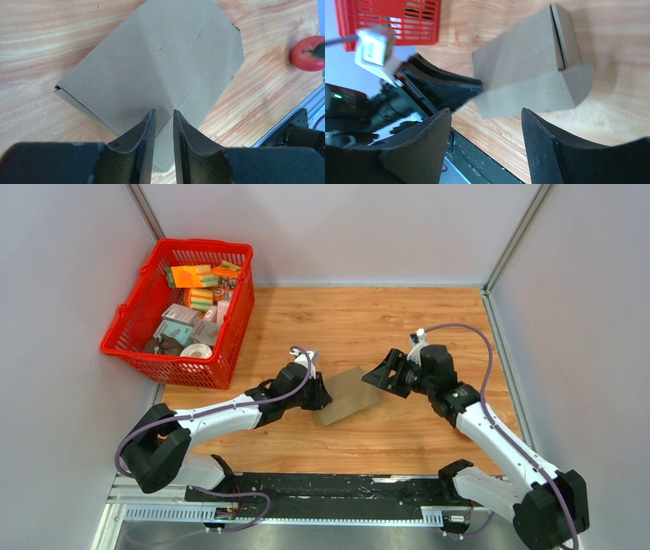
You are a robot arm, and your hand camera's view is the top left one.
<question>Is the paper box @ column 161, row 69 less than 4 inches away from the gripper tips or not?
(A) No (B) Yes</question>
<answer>(B)</answer>
